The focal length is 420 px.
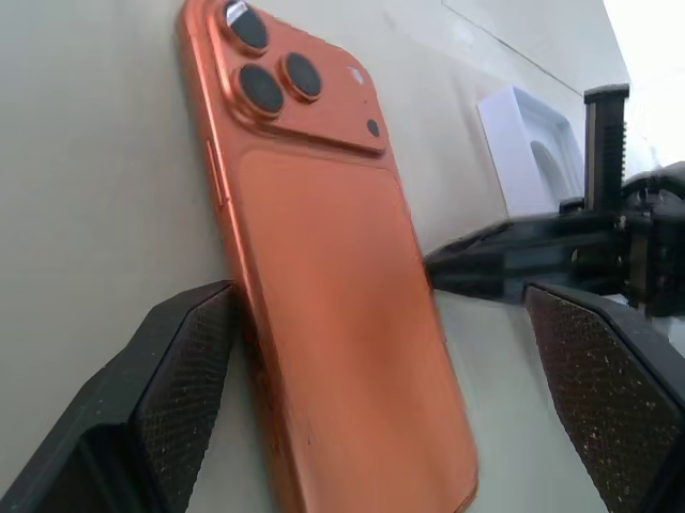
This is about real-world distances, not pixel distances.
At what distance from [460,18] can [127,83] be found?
23.7cm

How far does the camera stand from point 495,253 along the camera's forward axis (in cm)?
14.4

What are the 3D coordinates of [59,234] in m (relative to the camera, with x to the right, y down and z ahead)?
(-0.057, -0.004, 0.083)

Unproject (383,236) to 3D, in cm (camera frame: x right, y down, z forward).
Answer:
(1.3, -0.6, 13.6)

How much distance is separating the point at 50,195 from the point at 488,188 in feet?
0.662

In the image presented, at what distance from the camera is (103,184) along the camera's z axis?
0.297 ft

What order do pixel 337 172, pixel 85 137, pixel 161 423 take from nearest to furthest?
pixel 161 423 → pixel 85 137 → pixel 337 172

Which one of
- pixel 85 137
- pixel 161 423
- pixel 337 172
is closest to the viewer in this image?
pixel 161 423

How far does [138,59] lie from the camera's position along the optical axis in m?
0.104

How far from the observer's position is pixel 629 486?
0.063 m

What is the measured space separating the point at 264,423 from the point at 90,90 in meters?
0.085

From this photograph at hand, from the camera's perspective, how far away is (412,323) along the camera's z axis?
0.441 feet

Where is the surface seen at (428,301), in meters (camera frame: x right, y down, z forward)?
(0.029, 0.016, 0.145)

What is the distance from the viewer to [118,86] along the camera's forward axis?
98 mm

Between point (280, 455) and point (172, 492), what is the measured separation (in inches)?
1.16

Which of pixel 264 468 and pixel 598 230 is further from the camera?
pixel 598 230

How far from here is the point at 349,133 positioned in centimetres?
13.4

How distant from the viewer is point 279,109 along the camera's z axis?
11.0 cm

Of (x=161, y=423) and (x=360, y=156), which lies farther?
(x=360, y=156)

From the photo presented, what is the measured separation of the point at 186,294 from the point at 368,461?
6.0 centimetres

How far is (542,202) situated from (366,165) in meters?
0.130

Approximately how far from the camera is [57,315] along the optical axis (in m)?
0.079

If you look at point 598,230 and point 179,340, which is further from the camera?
point 598,230
